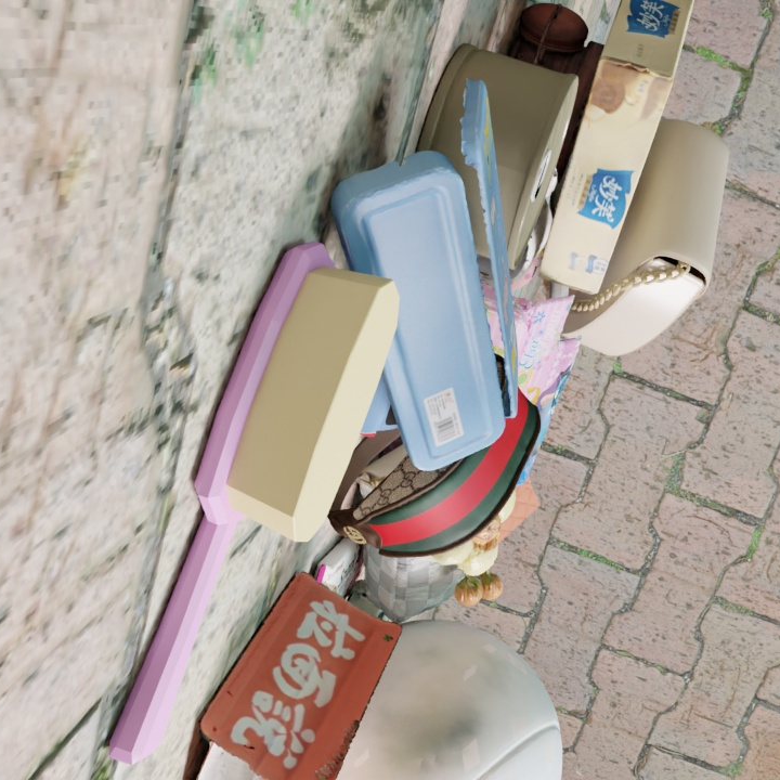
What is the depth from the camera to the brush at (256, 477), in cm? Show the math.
Edge pixels: (326, 249), (128, 764)
True size across the line of sight ≈ 23.5 cm
Apparent size = √((326 − 128)² + (764 − 249)²) = 552 px
Focal length ≈ 990 px
Depth = focal length × true size / apparent size = 990 × 23.5 / 552 = 42.1 cm
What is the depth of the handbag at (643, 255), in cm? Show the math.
Edge pixels: (715, 132), (606, 356)
True size across the line of sight ≈ 23.8 cm
Apparent size = √((715 − 606)² + (356 − 132)²) = 249 px
Depth = focal length × true size / apparent size = 990 × 23.8 / 249 = 94.6 cm
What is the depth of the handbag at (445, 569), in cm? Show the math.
Edge pixels: (399, 446), (399, 622)
True size across the line of sight ≈ 14.5 cm
Apparent size = 622 − 446 = 176 px
Depth = focal length × true size / apparent size = 990 × 14.5 / 176 = 81.6 cm
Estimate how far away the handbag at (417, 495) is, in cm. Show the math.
Edge pixels: (331, 524), (541, 417)
True size across the line of sight ≈ 15.9 cm
Apparent size = √((541 − 331)² + (524 − 417)²) = 236 px
Depth = focal length × true size / apparent size = 990 × 15.9 / 236 = 66.7 cm
